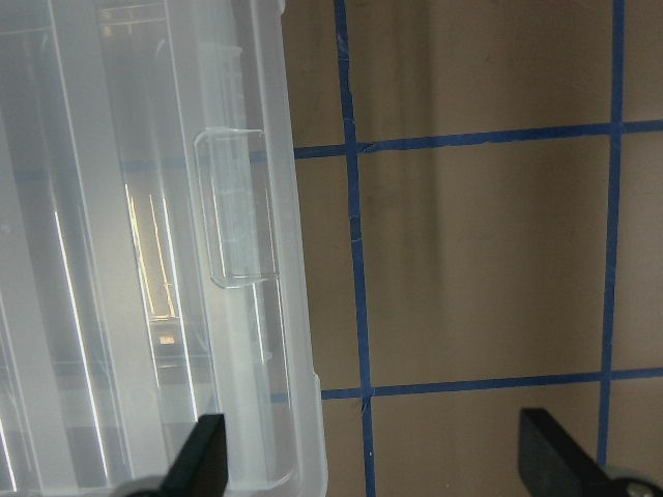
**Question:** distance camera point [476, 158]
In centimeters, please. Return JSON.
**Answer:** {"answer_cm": 43.7}

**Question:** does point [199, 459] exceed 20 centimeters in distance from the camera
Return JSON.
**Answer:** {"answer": false}

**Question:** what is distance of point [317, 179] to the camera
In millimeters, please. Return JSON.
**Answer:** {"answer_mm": 441}

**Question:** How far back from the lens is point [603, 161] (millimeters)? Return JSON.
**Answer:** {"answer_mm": 437}

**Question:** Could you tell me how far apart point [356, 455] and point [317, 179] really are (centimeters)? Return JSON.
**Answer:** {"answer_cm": 28.4}

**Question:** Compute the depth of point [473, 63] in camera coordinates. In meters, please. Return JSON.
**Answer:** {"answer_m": 0.421}

